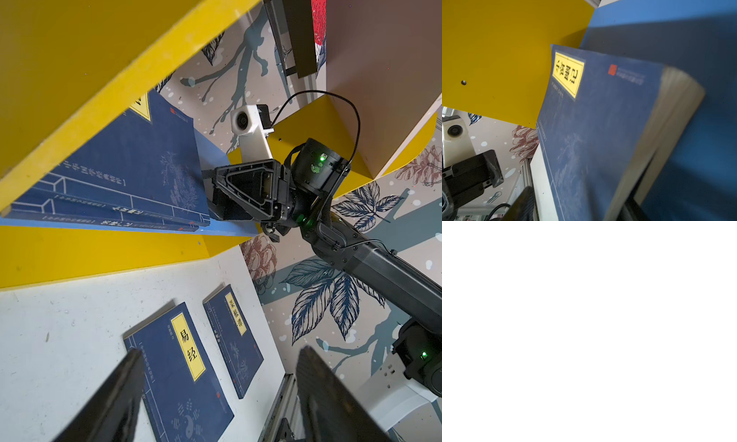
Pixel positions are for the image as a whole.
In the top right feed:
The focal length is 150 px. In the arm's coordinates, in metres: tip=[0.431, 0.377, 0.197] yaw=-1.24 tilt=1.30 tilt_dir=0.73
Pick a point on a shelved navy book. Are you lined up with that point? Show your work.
Shelved navy book: pixel (593, 138)
Spot straight below the gripper: (582, 194)
Error right in the picture ~ 0.019 m
Error up in the picture ~ 0.028 m
Picture right, in the arm's axes = (cos(yaw), sin(yaw)) = (cos(-1.24), sin(-1.24)) = (0.325, -0.946)
Picture up, in the arm's axes = (-sin(yaw), cos(yaw)) = (0.946, 0.325)
Move = error right * picture right + error up * picture up = 0.019 * (0.325, -0.946) + 0.028 * (0.946, 0.325) = (0.033, -0.009) m
Target = tip + move = (0.431, 0.377) + (0.033, -0.009) = (0.464, 0.368) m
Distance to move = sqrt(0.033**2 + (-0.009)**2) = 0.034 m
Lined up (within 0.02 m)? 0.034 >= 0.02, so no
